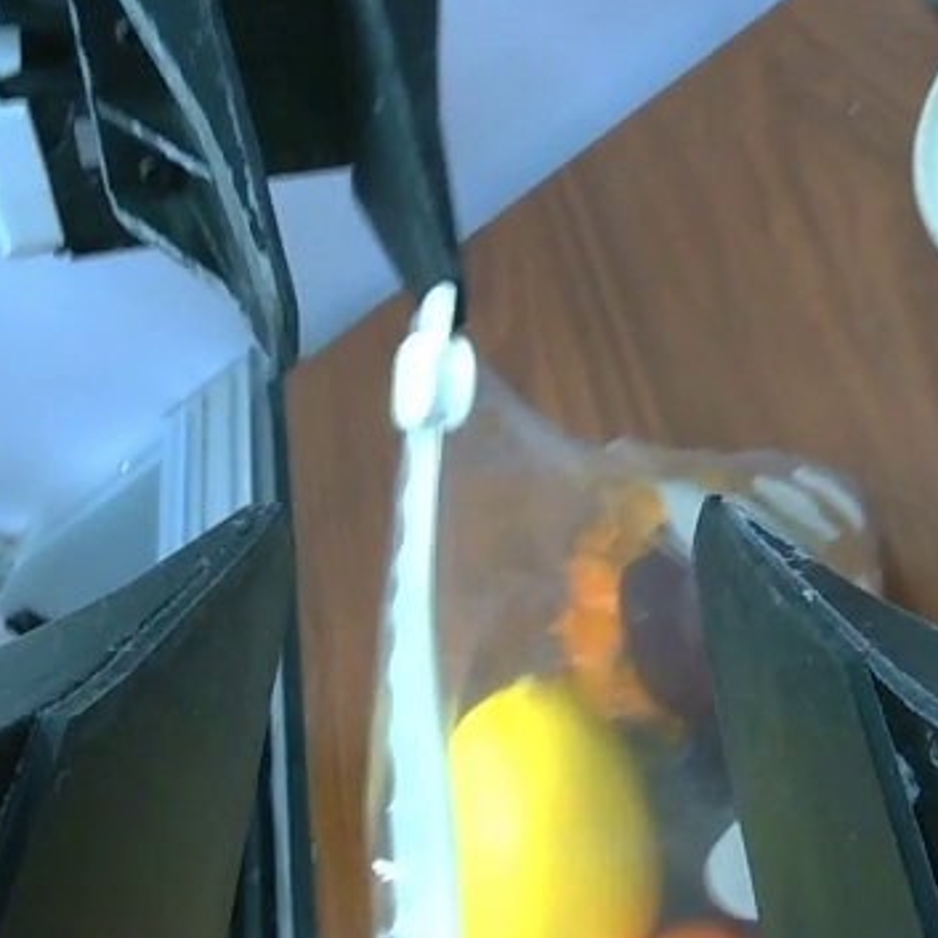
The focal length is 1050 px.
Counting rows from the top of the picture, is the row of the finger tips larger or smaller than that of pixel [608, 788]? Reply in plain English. The row number is smaller for the finger tips.
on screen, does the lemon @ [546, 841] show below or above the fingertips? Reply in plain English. In the image, the lemon @ [546, 841] is below the fingertips.
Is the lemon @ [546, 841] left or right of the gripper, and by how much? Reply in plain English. The off-center distance of the lemon @ [546, 841] from the gripper centerline is 1.3 centimeters to the right.
